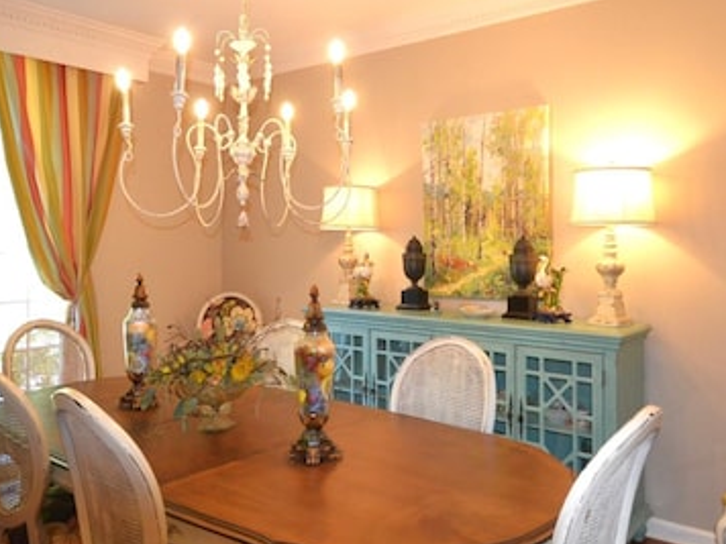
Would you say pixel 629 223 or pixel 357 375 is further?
pixel 357 375

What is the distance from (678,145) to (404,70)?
1.58 m

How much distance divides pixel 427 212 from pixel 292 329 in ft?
4.11

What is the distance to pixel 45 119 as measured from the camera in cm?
379

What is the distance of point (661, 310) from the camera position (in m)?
3.14

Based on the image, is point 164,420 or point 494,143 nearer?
point 164,420

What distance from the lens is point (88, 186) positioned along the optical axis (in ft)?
13.2

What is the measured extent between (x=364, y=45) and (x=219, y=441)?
9.07 ft

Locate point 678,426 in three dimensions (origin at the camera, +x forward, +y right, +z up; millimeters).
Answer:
(3101, 1409, -690)

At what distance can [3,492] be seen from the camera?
83.1 inches

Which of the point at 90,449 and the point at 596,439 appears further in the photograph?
the point at 596,439

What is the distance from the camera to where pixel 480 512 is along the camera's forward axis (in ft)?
5.09

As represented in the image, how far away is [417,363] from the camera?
2.54 metres

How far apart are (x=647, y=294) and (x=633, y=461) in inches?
75.2

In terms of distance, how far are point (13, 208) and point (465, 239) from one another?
2.62 meters

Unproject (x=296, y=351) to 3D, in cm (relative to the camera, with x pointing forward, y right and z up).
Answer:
(188, -19, -22)

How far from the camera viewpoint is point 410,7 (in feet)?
11.9

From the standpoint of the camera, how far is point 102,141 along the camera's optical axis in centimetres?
407

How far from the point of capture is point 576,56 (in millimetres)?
3304

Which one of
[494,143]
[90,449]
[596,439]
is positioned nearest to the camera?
[90,449]

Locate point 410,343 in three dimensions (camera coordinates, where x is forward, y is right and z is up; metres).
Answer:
(3.47, 0.24, -0.36)

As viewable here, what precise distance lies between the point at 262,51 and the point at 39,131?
1462 millimetres

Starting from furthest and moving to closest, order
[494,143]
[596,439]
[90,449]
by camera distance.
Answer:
[494,143], [596,439], [90,449]
